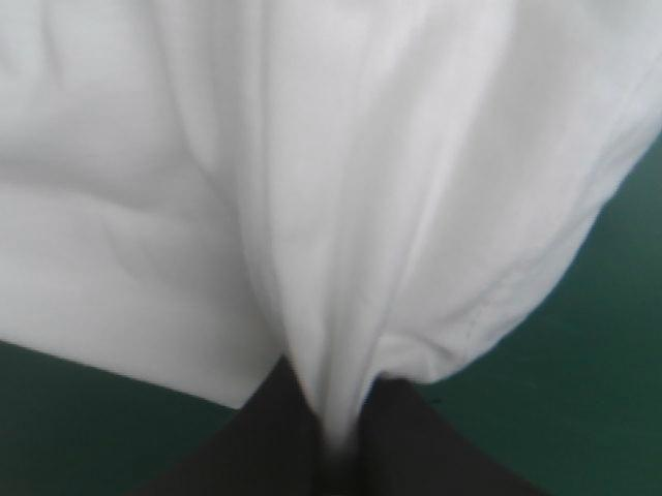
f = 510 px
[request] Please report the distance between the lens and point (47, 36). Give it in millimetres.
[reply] about 113 millimetres
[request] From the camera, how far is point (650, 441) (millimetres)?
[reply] about 141 millimetres
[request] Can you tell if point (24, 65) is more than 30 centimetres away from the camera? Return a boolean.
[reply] false
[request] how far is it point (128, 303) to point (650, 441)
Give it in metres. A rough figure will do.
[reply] about 0.15 metres
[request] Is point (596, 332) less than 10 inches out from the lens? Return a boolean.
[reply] true
